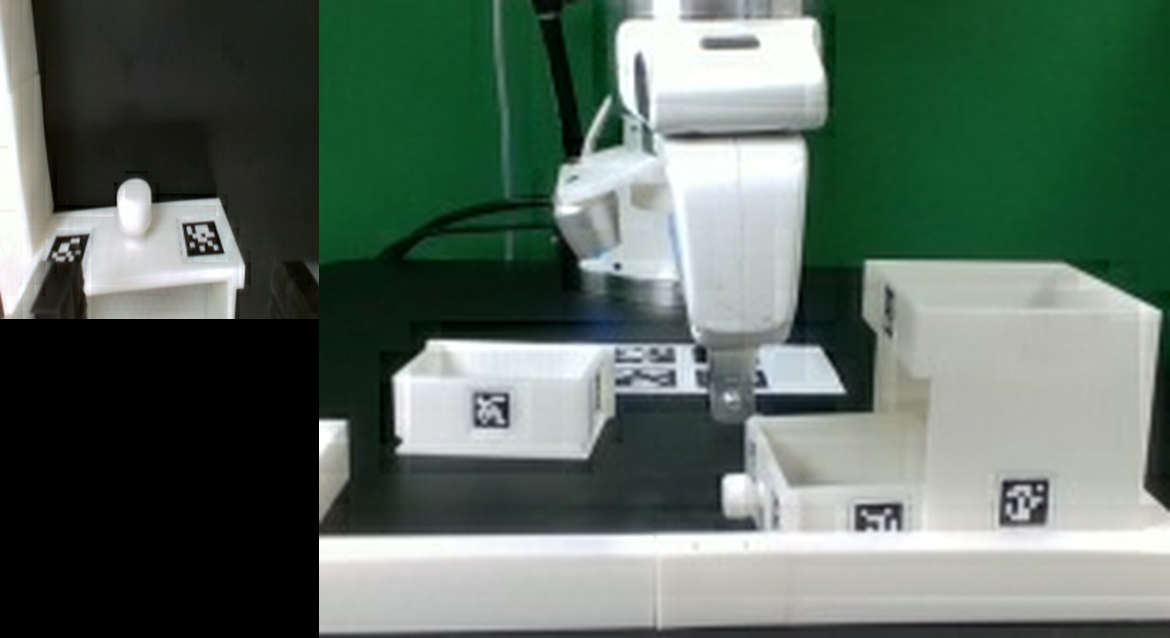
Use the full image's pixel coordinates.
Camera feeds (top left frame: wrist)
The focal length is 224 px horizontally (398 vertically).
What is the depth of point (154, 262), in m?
0.117
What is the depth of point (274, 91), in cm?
14.2
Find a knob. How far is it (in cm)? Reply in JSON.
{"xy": [134, 205], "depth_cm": 11.5}
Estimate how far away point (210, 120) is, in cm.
14.4
